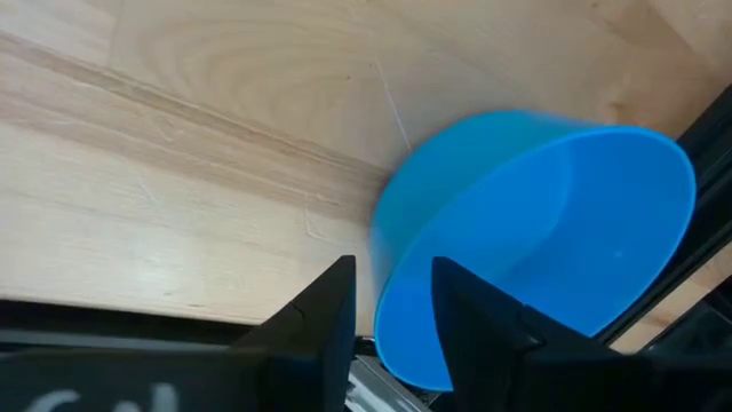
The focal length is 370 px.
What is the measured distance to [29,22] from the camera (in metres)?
0.088

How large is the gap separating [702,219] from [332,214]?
7.85 inches

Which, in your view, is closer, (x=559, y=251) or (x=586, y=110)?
(x=586, y=110)

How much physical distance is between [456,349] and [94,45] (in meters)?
0.118

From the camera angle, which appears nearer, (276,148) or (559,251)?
(276,148)

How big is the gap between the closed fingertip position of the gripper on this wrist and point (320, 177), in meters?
0.049

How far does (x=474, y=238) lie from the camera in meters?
0.168

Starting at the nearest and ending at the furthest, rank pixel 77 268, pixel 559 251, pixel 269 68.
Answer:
pixel 269 68 < pixel 77 268 < pixel 559 251

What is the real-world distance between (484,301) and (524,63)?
0.315ft

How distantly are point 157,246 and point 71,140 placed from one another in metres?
0.046

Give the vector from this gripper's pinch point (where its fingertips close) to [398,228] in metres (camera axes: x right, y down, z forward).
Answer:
(-0.001, -0.012, 0.003)

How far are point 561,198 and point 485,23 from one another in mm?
87

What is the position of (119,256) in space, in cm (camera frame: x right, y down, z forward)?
(-9.1, 1.8, 13.5)

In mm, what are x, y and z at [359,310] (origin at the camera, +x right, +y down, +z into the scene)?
(-1, 20, 73)

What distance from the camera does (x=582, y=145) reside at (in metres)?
0.138

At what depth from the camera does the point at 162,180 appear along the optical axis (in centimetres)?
12.1

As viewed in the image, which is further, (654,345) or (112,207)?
(654,345)

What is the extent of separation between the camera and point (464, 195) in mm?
96

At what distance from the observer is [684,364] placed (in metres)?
0.034

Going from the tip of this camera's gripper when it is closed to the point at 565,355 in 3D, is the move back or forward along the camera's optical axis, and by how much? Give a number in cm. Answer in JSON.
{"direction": "back", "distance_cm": 6.0}

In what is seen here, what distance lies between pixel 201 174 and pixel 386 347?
0.280ft

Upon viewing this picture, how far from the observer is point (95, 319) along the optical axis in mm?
147

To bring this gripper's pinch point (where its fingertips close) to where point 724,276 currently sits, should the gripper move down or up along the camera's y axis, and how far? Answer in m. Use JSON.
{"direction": "down", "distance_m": 0.031}

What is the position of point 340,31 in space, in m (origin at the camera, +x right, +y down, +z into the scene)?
(-0.007, -0.051, 0.108)

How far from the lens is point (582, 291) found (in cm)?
16.2

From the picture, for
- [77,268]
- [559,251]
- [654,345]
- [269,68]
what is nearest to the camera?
[269,68]

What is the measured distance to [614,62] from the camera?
5.49 inches
